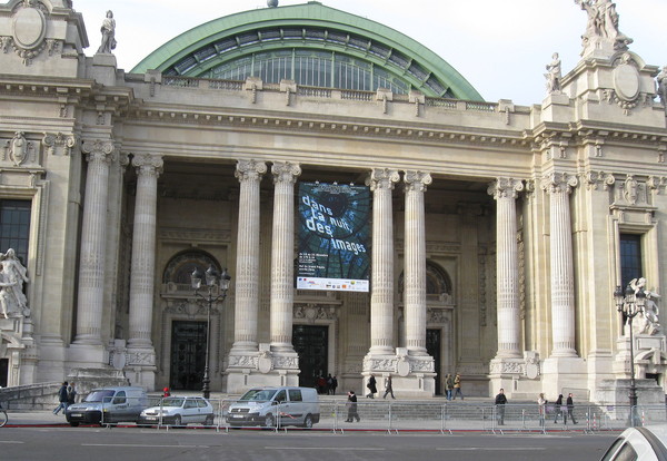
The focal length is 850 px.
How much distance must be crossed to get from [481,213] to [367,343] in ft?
31.6

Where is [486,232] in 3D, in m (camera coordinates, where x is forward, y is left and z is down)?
(46.72, -8.36, 0.09)

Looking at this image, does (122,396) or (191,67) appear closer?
(122,396)

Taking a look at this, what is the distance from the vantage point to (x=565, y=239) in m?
39.7

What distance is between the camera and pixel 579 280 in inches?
1570

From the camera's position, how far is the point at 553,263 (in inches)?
1564

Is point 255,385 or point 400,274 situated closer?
point 255,385

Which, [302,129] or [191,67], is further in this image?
[191,67]

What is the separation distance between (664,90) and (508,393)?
696 inches

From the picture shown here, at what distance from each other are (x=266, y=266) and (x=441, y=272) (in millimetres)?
9955

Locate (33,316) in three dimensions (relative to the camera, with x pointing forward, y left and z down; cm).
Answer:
(3416, 1199, 345)

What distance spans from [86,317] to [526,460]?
23.0 meters

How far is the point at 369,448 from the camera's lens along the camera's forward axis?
63.8ft

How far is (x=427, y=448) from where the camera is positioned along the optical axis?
19.8 meters

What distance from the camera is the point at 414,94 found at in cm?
4044

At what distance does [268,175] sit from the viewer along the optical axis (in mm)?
40938

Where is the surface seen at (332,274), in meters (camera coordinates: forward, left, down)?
(38.66, 0.03, 1.99)

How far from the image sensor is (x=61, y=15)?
36.4m

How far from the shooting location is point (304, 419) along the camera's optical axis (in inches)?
1058

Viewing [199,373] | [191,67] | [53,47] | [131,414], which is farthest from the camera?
[191,67]

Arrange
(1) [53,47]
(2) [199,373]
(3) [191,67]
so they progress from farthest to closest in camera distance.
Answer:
(3) [191,67] → (2) [199,373] → (1) [53,47]

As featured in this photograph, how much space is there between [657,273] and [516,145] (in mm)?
8981

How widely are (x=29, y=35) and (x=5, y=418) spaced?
18638mm
